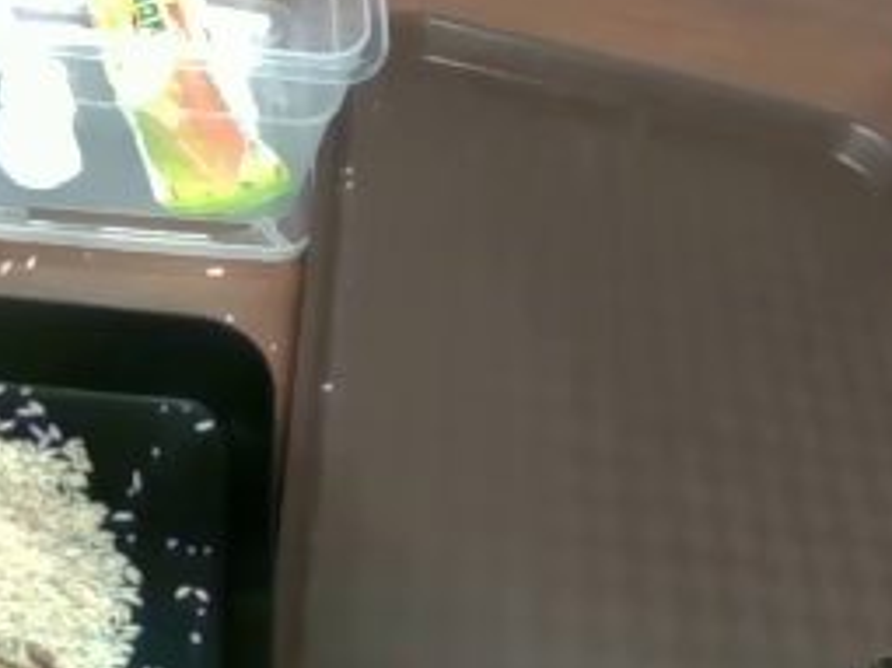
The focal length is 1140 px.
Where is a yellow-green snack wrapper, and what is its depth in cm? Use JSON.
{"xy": [190, 110], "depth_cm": 38.4}
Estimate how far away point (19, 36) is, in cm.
35.0
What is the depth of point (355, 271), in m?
0.450
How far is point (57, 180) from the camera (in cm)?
41.2
